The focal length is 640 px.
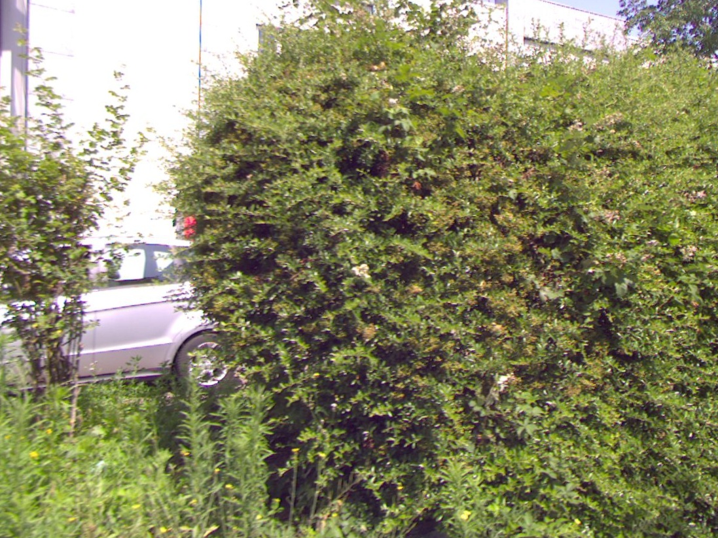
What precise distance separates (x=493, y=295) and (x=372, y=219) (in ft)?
2.10

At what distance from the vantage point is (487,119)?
315 cm

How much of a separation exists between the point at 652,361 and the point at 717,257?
0.75 metres

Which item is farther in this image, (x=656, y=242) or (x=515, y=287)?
(x=656, y=242)

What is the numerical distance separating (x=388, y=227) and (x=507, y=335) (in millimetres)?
686

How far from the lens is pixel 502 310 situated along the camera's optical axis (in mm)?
2842

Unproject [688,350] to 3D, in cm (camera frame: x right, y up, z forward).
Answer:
(153, -36, 304)

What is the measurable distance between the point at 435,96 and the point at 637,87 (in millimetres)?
1355

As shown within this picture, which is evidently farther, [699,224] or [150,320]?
[150,320]

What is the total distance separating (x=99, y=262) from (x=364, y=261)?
149 cm

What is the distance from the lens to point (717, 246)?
3.28 meters

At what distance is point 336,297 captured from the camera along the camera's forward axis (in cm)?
270

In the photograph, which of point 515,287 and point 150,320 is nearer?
point 515,287

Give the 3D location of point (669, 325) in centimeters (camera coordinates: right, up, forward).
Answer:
(137, -24, 288)

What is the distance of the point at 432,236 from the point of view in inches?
112

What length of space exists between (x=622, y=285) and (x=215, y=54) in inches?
95.4

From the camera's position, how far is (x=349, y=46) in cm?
321

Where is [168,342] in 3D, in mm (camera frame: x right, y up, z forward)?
(-1889, -699, 6404)

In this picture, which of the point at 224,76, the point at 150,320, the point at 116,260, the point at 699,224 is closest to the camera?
the point at 699,224

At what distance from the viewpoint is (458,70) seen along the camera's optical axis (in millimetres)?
3380

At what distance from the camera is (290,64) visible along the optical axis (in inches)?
134

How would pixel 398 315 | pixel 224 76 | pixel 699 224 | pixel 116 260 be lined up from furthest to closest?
pixel 224 76
pixel 116 260
pixel 699 224
pixel 398 315

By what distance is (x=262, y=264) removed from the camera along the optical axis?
9.49 ft
